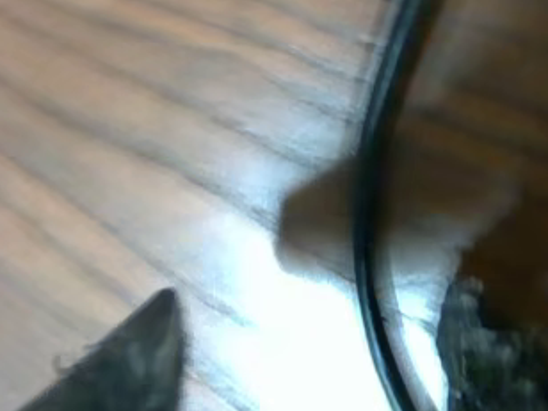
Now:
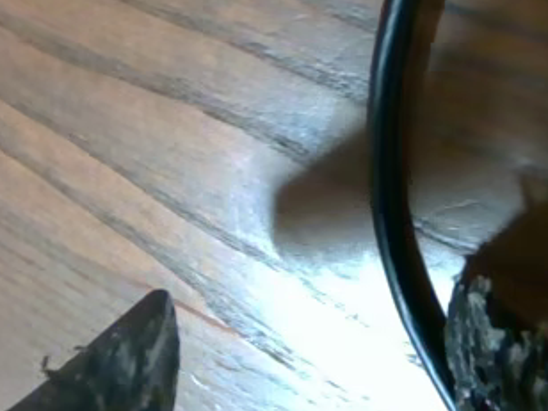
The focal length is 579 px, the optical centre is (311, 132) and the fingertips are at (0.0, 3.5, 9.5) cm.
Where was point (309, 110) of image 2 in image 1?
[281, 183]
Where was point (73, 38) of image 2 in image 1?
[68, 101]
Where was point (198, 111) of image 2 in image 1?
[181, 177]
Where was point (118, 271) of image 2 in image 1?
[98, 320]
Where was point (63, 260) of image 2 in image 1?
[45, 306]
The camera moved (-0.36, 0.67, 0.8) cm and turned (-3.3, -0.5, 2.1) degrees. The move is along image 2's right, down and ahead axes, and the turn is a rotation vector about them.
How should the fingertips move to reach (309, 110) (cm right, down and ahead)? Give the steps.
Same point in image 1: (281, 183)
Lens distortion: small
Corrected for the turn = (281, 183) rotated by (3.3, 0.5, -2.1) degrees = (287, 150)
Parallax in y = 150 − 110 = 40 px
Pixels from centre = 150 − 132 = 18 px
Depth = (focal length × move down − pixels from centre × move ahead) ÷ parallax = (579 × 0.67 − 18 × 0.8) ÷ 40 = (387.93 − 14.4) ÷ 40 = 373.53 ÷ 40 = 9.3 cm
Right of the camera = (x − centre x) × depth ÷ focal length = (309 − 311) × 9.3 ÷ 579 = 0.0 cm
Down from the camera = (y − centre y) × depth ÷ focal length = (110 − 132) × 9.3 ÷ 579 = -0.4 cm
Offset = (right, down, depth) − fingertips = (0.0, -0.4, 9.3) − (0.0, 3.5, 9.5) = (0.0, -3.9, -0.2) cm
Would closing now pinch that exact spot? no
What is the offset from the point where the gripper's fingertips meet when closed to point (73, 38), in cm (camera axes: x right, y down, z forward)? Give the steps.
Same point in image 1: (68, 101)
Lens distortion: small
Corrected for the turn = (68, 101) rotated by (3.3, 0.5, -2.1) degrees = (71, 76)
Parallax in y = 76 − 38 = 38 px
Pixels from centre = 76 − 132 = -56 px
Depth = (focal length × move down − pixels from centre × move ahead) ÷ parallax = (579 × 0.67 − (-56) × 0.8) ÷ 38 = (387.93 − (-44.8)) ÷ 38 = 432.73 ÷ 38 = 11.4 cm
Right of the camera = (x − centre x) × depth ÷ focal length = (73 − 311) × 11.4 ÷ 579 = -4.7 cm
Down from the camera = (y − centre y) × depth ÷ focal length = (38 − 132) × 11.4 ÷ 579 = -1.9 cm
Offset = (right, down, depth) − fingertips = (-4.7, -1.9, 11.4) − (0.0, 3.5, 9.5) = (-4.7, -5.4, 1.9) cm
Would closing now pinch that exact spot? no
